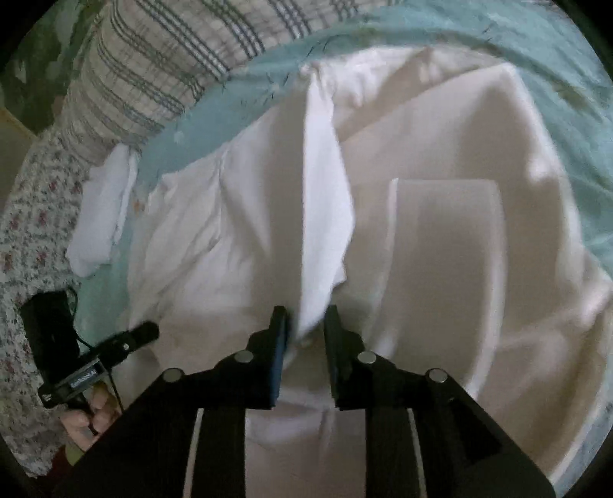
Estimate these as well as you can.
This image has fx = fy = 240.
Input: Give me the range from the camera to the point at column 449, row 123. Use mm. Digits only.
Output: 122
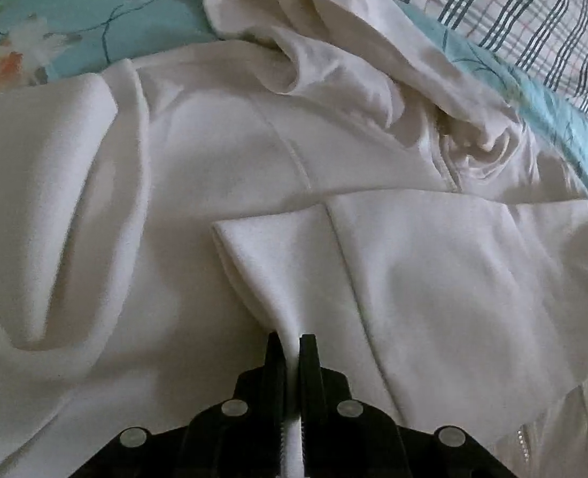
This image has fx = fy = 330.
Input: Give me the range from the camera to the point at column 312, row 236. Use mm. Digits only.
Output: 156
